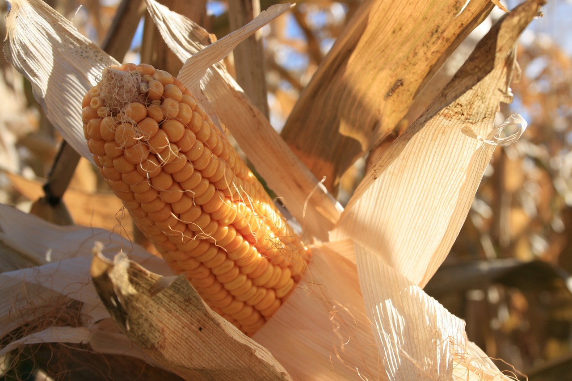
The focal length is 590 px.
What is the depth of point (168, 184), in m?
0.29
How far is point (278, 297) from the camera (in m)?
0.35
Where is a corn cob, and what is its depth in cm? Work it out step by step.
Position in the image: (191, 194)
Opposite edges: (102, 75), (276, 308)
Apparent size = √((276 - 102)² + (308 - 75)²) = 291 px
True size ≈ 14.9 cm
Distance = focal length · true size / apparent size = 590 · 14.9 / 291 = 30.2 cm
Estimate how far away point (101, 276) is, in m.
0.23
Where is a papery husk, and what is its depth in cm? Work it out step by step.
Position in the image: (178, 325)
Opposite edges: (91, 269), (290, 378)
Apparent size = √((290 - 91)² + (378 - 269)²) = 227 px
True size ≈ 10.4 cm
Distance = focal length · true size / apparent size = 590 · 10.4 / 227 = 27.0 cm
